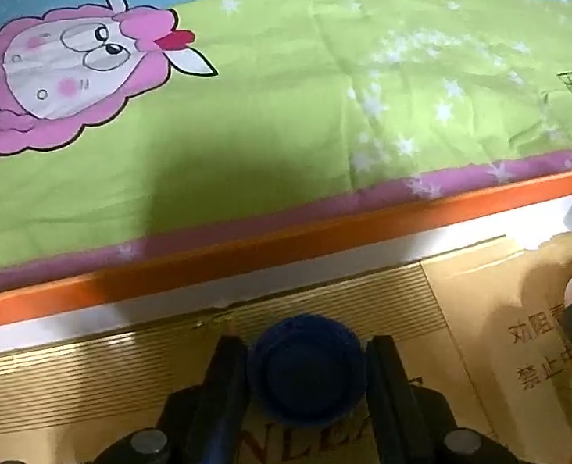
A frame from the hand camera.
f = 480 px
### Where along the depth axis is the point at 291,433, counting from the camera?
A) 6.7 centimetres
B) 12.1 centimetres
B)

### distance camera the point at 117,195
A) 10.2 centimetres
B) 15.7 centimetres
B)

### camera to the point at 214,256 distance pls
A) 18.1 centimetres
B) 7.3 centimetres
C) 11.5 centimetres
C)

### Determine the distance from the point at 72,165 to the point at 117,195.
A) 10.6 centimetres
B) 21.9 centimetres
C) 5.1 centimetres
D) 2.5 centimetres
D)

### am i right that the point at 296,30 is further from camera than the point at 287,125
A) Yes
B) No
A)

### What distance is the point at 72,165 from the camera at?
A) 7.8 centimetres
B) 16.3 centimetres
B)

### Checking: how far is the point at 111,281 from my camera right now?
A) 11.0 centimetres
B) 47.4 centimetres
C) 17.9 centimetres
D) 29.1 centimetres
A)

